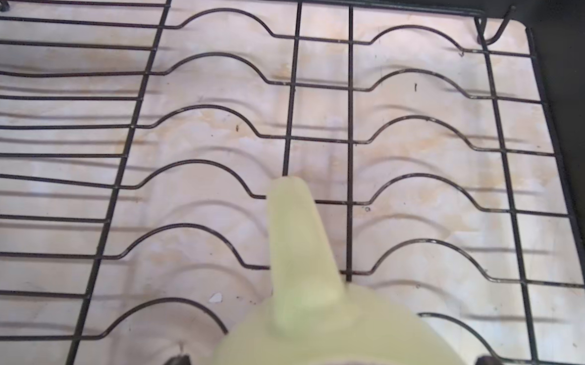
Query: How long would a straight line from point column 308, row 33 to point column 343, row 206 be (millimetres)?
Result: 118 mm
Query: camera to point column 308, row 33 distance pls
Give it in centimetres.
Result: 23.1 cm
